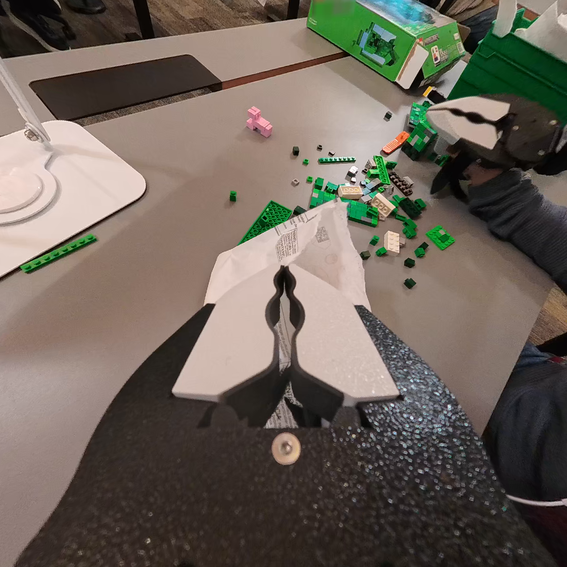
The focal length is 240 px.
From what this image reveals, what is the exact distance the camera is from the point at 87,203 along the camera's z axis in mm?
263

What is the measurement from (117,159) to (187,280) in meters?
0.191

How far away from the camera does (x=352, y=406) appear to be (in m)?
0.062

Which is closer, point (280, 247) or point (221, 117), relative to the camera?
point (280, 247)

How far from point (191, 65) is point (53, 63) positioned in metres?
0.201

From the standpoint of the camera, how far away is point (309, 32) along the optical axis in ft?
1.859

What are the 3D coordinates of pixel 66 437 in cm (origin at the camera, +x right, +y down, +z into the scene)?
(-16.4, 11.6, 18.0)

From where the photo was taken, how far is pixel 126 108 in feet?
1.149

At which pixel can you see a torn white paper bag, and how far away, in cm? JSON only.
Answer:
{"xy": [319, 242], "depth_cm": 15.1}

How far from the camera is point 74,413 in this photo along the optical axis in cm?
18.6

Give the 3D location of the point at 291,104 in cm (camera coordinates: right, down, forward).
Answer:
(1.5, -31.9, 42.5)

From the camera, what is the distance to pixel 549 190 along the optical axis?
1.491ft

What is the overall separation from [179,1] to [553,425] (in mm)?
3396

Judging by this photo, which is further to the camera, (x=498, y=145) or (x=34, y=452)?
(x=498, y=145)

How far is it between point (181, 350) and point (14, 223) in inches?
11.78

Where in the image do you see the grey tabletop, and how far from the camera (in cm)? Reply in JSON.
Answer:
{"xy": [172, 172], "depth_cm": 30.9}

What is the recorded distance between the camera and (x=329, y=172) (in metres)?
0.365

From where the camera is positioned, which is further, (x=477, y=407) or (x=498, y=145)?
(x=498, y=145)

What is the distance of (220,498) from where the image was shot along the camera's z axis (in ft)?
0.141

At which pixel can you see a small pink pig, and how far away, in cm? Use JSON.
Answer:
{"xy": [259, 122], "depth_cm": 36.1}
